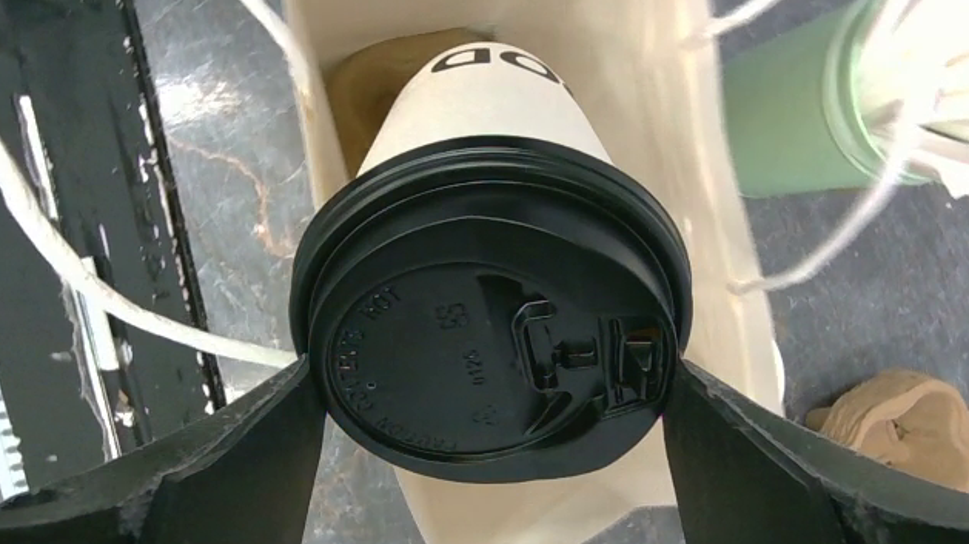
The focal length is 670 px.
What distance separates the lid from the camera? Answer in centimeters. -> It's about 12.7 centimeters away.
